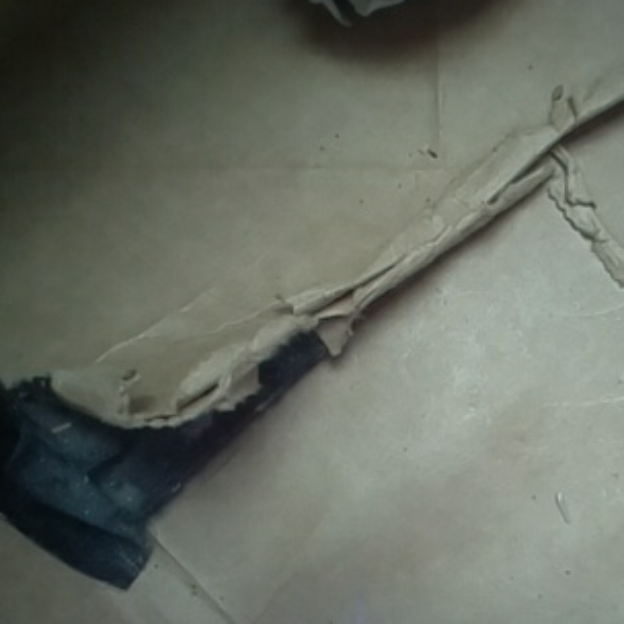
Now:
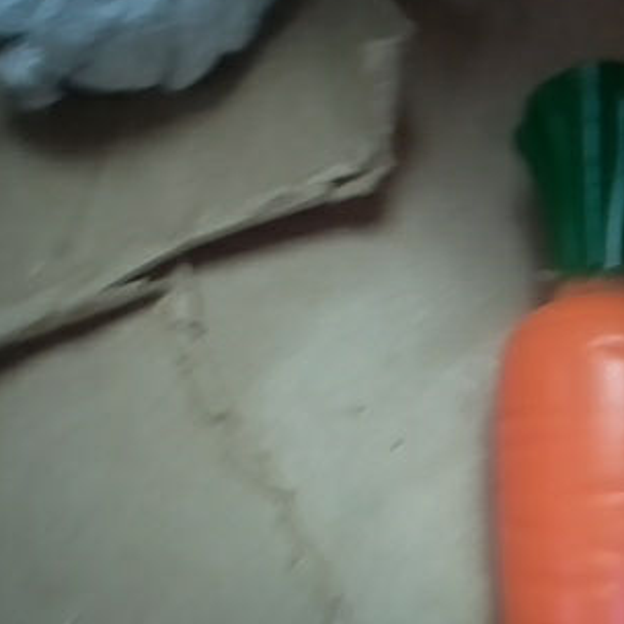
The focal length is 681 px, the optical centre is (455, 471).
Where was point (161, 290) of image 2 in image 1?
[547, 175]
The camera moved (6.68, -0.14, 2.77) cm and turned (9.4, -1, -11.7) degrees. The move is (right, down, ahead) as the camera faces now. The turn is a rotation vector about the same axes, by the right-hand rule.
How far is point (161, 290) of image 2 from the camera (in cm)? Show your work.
Same point in image 1: (547, 175)
Lens distortion: small
With the camera's turn undone = (547, 175) rotated by (-9.4, 1, 11.7) degrees = (598, 323)
Shift in x = 598 - 161 = 437 px
Pixels from centre = 598 - 455 = 143 px
Depth = (focal length * move right - pixels from centre * move ahead) / shift = (681 * 6.68 - 143 * 2.77) / 437 = (4549.08 - 396.11) / 437 = 4152.97 / 437 = 9.5 cm
